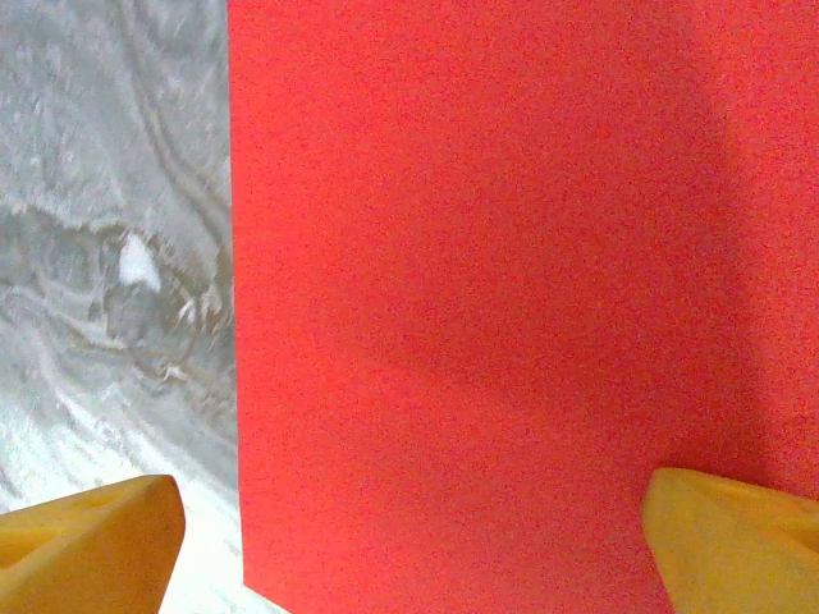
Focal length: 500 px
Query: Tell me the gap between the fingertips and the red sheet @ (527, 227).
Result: The distance separating the red sheet @ (527, 227) from the fingertips is 0.06 m.
